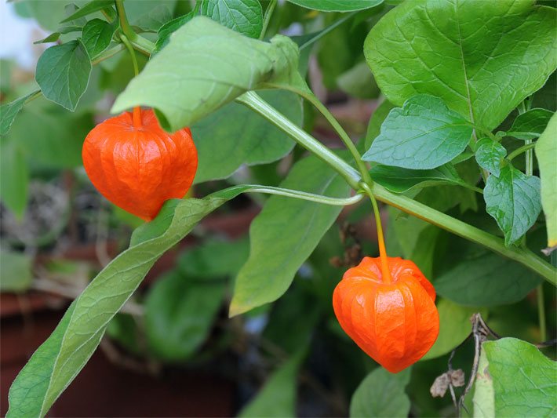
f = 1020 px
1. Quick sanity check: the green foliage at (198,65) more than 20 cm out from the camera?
yes
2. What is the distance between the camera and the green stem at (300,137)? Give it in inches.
19.2 in
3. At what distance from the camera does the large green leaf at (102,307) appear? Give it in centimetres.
46.5 cm
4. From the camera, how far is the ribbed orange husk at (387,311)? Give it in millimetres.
448 mm
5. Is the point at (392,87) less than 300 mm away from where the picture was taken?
no
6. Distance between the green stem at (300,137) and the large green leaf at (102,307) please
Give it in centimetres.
12.2 cm
